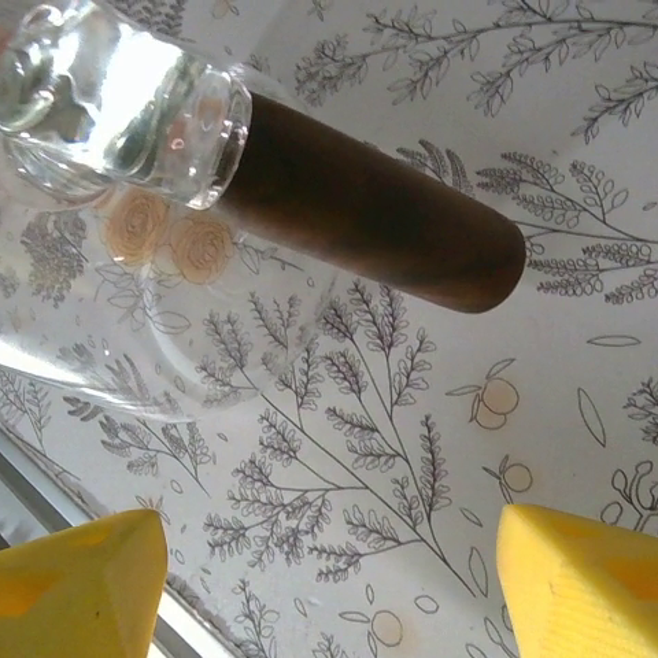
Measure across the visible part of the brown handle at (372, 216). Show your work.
Real size: about 2.0 cm
Edges: (349, 269), (398, 161)
Size in pixels = sqrt((398 - 349)^2 + (269 - 161)^2) = 119 px
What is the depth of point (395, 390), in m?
0.15
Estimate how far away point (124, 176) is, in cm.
7.3
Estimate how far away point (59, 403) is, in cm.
23.0
